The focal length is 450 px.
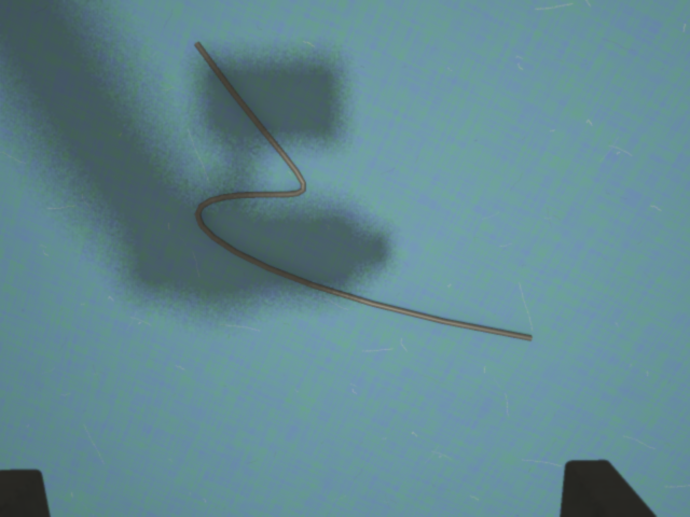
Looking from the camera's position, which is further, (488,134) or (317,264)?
(317,264)

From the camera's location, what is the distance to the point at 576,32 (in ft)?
1.038

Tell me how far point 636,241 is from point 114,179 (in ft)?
1.352

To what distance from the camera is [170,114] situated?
347 millimetres

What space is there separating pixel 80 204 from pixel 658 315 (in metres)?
0.473

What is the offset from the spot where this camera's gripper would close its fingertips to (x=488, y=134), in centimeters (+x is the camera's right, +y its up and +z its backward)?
(11.6, 14.4, -24.3)

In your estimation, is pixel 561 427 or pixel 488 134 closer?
pixel 488 134

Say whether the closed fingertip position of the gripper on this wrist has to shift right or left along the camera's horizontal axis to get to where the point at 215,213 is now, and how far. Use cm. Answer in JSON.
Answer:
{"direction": "left", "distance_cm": 9.6}

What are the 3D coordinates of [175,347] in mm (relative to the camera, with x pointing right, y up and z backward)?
(-147, -77, -390)

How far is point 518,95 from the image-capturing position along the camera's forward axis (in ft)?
1.076

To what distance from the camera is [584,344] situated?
0.365 meters

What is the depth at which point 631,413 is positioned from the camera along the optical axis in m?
0.376

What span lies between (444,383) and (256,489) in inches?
7.94

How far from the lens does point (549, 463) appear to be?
391 millimetres

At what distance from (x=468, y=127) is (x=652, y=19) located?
0.463ft

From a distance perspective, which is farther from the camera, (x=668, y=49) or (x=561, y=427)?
(x=561, y=427)

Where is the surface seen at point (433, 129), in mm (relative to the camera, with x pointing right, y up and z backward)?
(67, 97, -337)

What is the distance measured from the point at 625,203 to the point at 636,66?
0.318ft

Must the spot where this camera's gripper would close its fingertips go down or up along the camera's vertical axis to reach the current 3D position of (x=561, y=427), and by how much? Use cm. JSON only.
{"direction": "down", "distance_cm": 9.3}

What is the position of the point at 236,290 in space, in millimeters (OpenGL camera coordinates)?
(-90, -27, -375)

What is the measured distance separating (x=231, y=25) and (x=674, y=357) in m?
0.431

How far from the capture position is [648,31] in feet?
1.028

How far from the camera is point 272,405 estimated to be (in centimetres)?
39.6

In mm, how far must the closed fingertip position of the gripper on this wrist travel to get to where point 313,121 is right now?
294

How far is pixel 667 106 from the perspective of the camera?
0.323 meters
